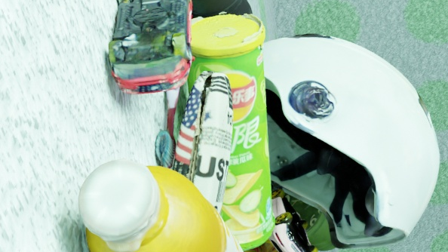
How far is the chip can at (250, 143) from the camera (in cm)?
62.9
